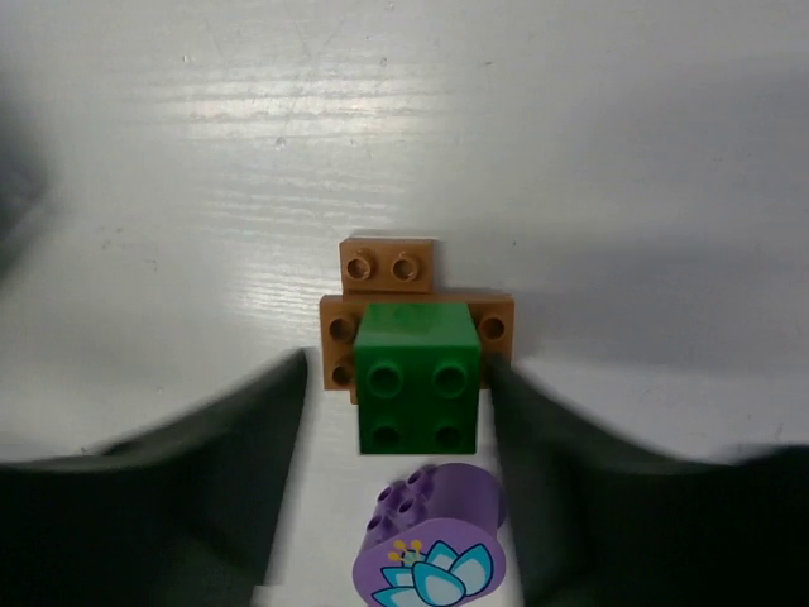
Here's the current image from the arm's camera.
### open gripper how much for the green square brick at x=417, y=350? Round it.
About 3 centimetres.

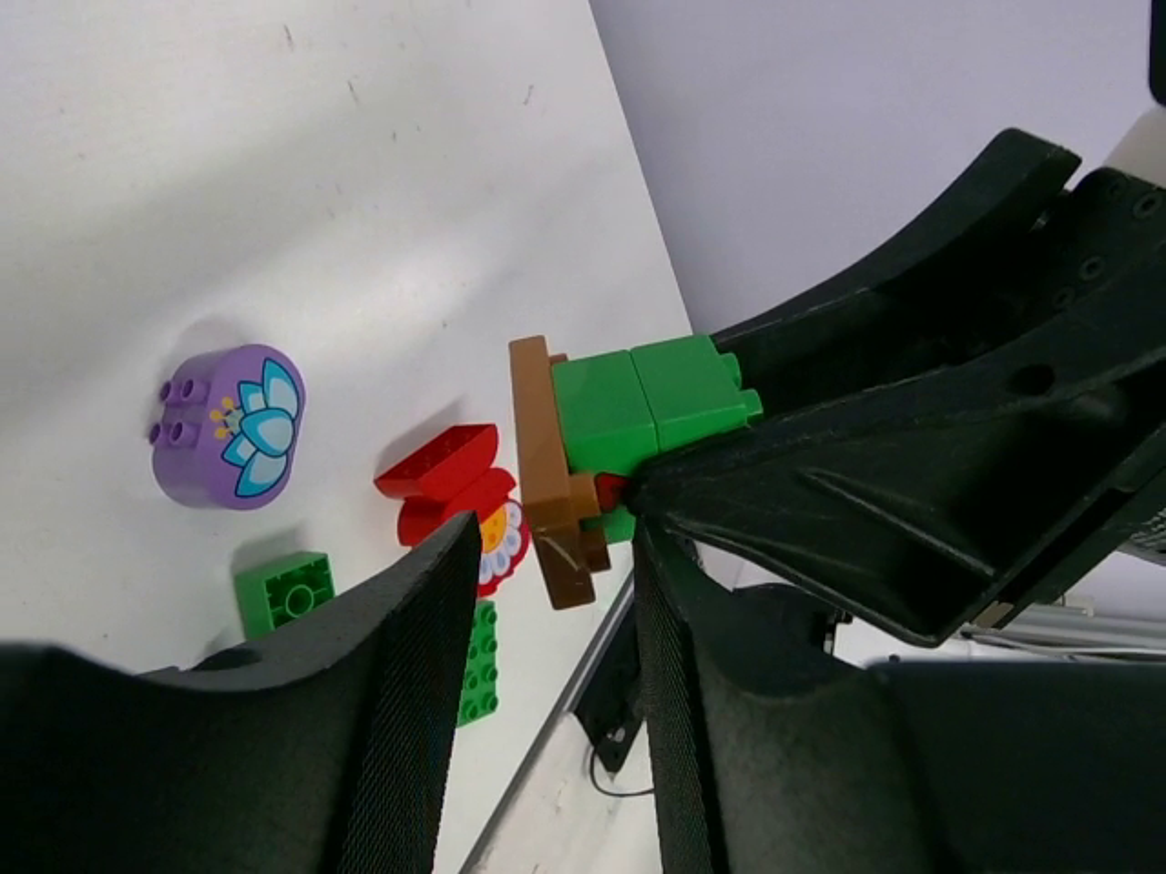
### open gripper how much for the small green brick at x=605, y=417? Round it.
About 2 centimetres.

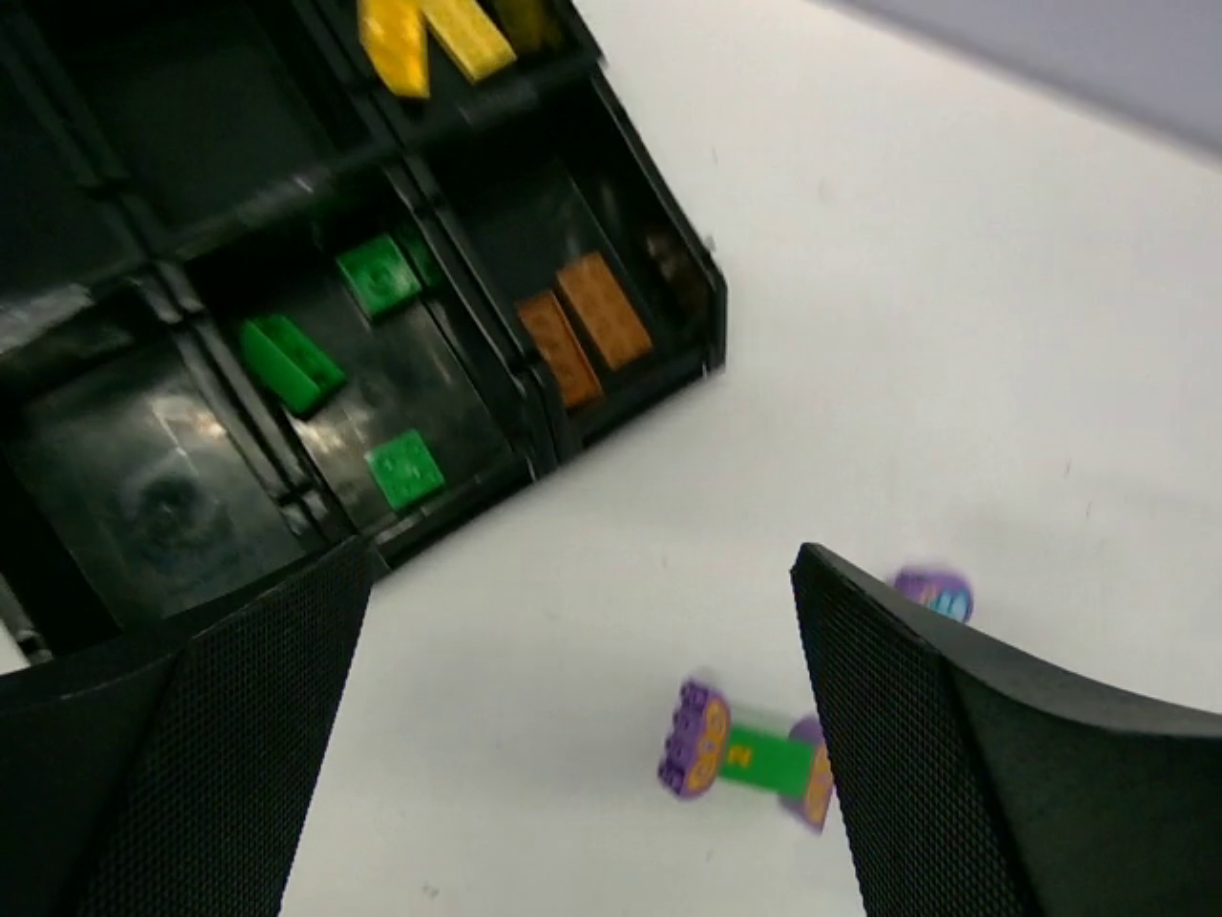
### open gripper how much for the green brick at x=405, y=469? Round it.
About 3 centimetres.

